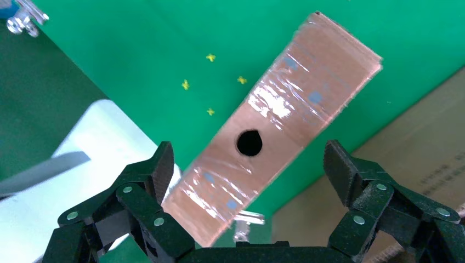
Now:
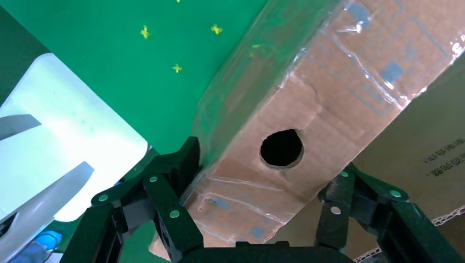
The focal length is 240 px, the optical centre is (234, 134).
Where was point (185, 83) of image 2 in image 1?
[216, 123]
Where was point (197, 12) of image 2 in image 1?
[226, 68]
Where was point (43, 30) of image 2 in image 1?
[107, 84]
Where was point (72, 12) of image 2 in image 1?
[130, 70]
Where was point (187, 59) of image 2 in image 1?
[218, 104]
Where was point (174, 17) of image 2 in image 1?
[208, 72]
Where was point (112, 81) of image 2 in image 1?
[156, 122]
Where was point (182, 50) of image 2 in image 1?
[214, 97]
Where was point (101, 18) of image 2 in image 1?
[151, 74]
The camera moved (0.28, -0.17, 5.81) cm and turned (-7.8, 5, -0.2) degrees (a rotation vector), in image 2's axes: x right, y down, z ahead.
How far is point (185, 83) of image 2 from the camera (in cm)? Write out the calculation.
Match in image 1: (216, 123)
Lens distortion: small
Corrected for the turn = (216, 123) rotated by (7.8, -5, 0.2) degrees = (194, 89)
Disparity in x = 194 - 185 = 9 px, too small to triangulate
Estimated depth ≈ 32.8 cm
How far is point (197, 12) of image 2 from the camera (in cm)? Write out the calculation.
Match in image 1: (226, 68)
Lens distortion: small
Corrected for the turn = (226, 68) rotated by (7.8, -5, 0.2) degrees = (204, 31)
Disparity in y = 31 - 12 = 19 px
Pixels from centre = 31 - 134 = -103 px
Depth = (focal length · move down - pixels from centre · move ahead) / disparity = (240 · (-0.17) - (-103) · 5.81) / 19 = (-40.8 - (-598.43)) / 19 = 557.63 / 19 = 29.3 cm
